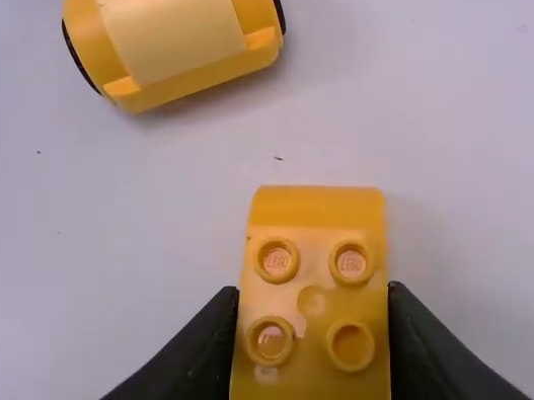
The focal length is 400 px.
Measured against the claw, the wheeled yellow car located at 167,10 lies left.
For the tool tip to get to the yellow block located at 314,304, move it 0.000m right, 0.012m up and 0.011m back.
Looking down the gripper's axis, the fingertips are behind the wheeled yellow car located at 167,10 by 0.037m.
